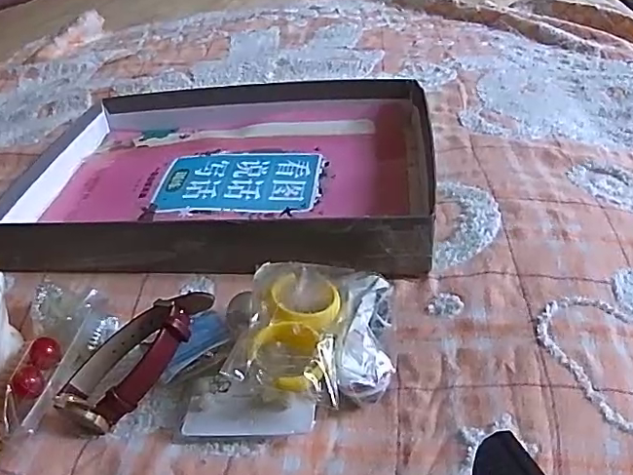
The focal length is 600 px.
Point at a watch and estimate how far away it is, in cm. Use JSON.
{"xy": [164, 323], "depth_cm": 29.1}
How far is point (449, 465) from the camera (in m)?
0.242
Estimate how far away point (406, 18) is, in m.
0.779
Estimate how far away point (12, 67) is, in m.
0.893
